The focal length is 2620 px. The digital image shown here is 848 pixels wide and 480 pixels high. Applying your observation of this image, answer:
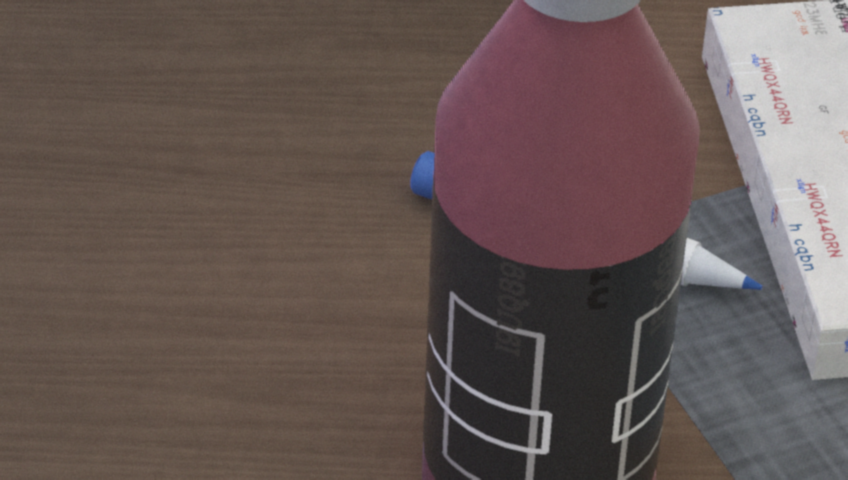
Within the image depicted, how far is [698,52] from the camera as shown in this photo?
84.1cm

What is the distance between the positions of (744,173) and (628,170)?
204 mm

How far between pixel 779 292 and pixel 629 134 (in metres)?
0.180

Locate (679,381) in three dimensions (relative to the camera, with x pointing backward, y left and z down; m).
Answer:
(-0.733, -0.072, 0.040)

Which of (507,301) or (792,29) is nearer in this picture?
(507,301)

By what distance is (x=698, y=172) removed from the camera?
79.9 centimetres

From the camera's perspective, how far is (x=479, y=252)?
615 millimetres

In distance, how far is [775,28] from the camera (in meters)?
0.817

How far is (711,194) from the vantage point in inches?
31.16

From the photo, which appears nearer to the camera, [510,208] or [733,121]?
[510,208]

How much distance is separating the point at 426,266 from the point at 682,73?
0.401 feet

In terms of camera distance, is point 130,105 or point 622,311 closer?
point 622,311

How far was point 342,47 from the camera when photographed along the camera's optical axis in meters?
0.838

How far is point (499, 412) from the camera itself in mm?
646

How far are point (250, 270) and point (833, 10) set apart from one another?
0.206 meters

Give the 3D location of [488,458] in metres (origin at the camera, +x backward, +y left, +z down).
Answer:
(-0.659, -0.016, 0.055)

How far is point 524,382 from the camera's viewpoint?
25.03 inches

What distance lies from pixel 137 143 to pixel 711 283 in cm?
18.2

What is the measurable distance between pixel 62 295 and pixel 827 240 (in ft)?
0.720

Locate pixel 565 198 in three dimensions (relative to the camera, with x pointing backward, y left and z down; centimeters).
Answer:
(-59.5, -3.2, -0.9)

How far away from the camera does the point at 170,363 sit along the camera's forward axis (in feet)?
2.407
